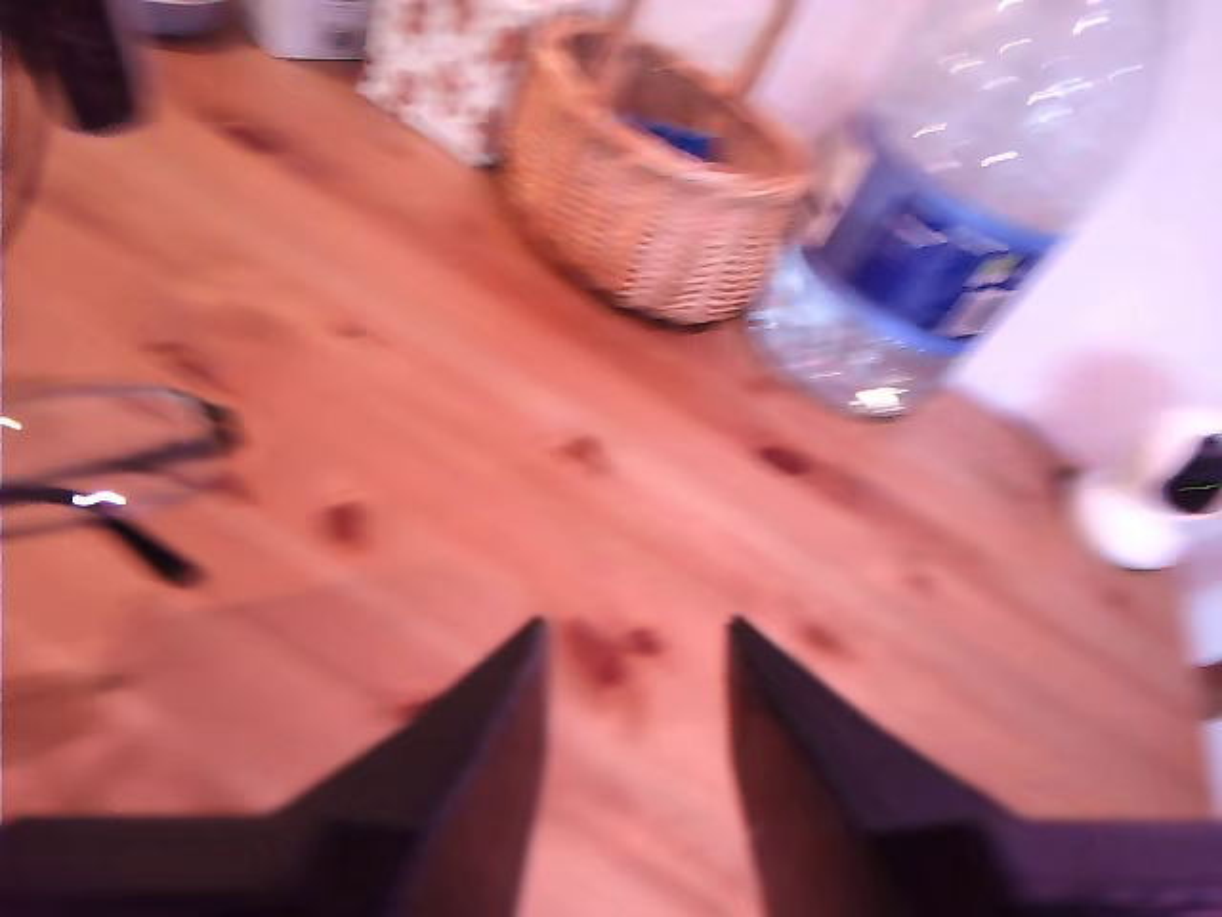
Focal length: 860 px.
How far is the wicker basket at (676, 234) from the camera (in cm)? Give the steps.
Real size: about 21.5 cm
Edge pixels: (506, 165), (806, 161)
Size in the image = sqrt((806 - 506)^2 + (165 - 161)^2) = 300 px
Distance = focal length * real size / size in the image = 860 * 21.5 / 300 = 61.6 cm
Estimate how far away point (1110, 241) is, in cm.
63.2
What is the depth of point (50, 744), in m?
0.30
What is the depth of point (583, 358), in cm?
56.8
